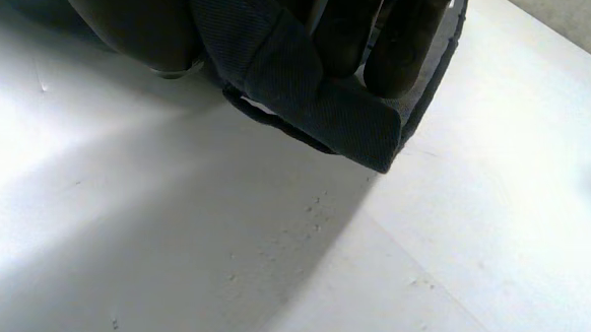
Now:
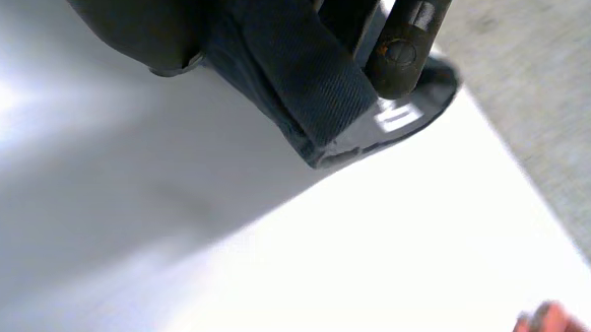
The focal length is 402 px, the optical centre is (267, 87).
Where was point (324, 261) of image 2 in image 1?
[482, 162]
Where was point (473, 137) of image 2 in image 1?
[565, 55]
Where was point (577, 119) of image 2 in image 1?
out of view
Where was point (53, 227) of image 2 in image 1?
[249, 151]
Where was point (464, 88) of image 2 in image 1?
[535, 18]
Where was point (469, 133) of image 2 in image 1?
[560, 52]
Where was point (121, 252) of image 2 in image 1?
[310, 166]
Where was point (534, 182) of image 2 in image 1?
out of view
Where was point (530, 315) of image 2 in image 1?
out of view
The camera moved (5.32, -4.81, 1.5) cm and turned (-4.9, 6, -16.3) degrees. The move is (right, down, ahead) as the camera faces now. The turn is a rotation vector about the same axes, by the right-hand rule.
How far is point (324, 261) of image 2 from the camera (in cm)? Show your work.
Same point in image 1: (482, 162)
Lens distortion: small
With the camera's turn undone = (482, 162) rotated by (4.9, -6, 16.3) degrees = (405, 173)
Parallax in y = 173 - 261 = -88 px
Pixels from centre = 173 - 87 = 86 px
Depth = (focal length · move down - pixels from centre · move ahead) / parallax = (402 · (-4.81) - 86 · 1.5) / (-88) = (-1933.62 - 129) / (-88) = -2062.62 / (-88) = 23.4 cm
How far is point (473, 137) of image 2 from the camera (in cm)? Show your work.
Same point in image 1: (565, 55)
Lens distortion: small
With the camera's turn undone = (565, 55) rotated by (4.9, -6, 16.3) degrees = (507, 98)
Parallax in y = 98 - 137 = -39 px
Pixels from centre = 98 - 87 = 11 px
Depth = (focal length · move down - pixels from centre · move ahead) / parallax = (402 · (-4.81) - 11 · 1.5) / (-39) = (-1933.62 - 16.5) / (-39) = -1950.12 / (-39) = 50.0 cm
